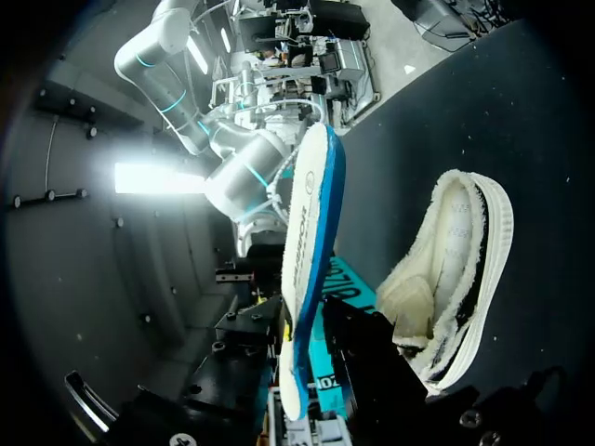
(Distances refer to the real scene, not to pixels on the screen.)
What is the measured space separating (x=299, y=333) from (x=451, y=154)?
215 millimetres

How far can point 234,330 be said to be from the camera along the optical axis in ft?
0.25

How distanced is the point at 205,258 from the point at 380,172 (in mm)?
5830

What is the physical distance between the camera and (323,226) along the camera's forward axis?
71 millimetres

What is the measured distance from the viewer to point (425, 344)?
0.10m

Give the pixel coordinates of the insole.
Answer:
(311, 233)

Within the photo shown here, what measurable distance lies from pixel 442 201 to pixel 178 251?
4697mm

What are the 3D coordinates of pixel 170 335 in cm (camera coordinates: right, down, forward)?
(-245.4, 191.1, 253.3)

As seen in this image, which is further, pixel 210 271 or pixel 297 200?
pixel 210 271

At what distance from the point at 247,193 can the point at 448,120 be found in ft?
1.07

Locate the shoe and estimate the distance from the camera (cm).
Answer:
(456, 269), 15.5 cm

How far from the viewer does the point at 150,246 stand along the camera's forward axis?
228.5cm

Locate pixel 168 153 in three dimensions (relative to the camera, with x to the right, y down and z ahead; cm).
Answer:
(-294.0, -164.2, 320.1)

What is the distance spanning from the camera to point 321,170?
72 mm

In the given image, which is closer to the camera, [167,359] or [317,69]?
[317,69]

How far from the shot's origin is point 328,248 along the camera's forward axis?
75 mm

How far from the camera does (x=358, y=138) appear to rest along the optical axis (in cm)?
39.3

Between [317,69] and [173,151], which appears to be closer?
[317,69]

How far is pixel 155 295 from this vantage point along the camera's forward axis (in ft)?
7.79
